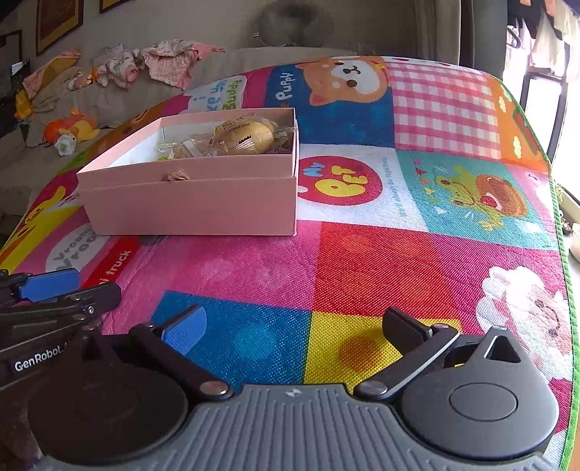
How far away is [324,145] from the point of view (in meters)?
0.37

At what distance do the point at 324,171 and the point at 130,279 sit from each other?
24.3 cm

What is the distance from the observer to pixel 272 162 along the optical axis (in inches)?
7.06

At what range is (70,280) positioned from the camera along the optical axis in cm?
15.3

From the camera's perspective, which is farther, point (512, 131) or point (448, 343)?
point (512, 131)

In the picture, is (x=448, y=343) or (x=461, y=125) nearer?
(x=448, y=343)

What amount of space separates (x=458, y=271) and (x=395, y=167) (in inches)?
7.45

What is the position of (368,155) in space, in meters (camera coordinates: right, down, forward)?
(0.101, -0.121, 0.349)

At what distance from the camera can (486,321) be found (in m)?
0.15

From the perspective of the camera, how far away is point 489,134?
1.095ft

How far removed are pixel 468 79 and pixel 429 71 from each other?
0.249 feet

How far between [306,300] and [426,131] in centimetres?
33.4

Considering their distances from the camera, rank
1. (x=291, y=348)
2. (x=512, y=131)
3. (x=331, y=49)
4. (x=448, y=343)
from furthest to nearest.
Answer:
(x=331, y=49) > (x=512, y=131) > (x=291, y=348) > (x=448, y=343)

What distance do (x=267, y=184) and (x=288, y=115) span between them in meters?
0.19

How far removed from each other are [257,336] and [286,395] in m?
0.10

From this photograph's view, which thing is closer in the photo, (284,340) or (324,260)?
(284,340)

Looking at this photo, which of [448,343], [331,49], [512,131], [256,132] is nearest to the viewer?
[448,343]

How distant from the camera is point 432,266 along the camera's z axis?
0.626 feet

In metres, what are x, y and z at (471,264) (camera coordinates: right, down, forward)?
(0.148, 0.017, 0.192)

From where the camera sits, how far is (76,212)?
0.25 meters

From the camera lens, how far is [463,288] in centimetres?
17.2

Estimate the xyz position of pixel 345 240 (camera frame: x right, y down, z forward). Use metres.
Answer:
(0.040, -0.003, 0.215)

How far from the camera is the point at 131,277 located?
0.18 m
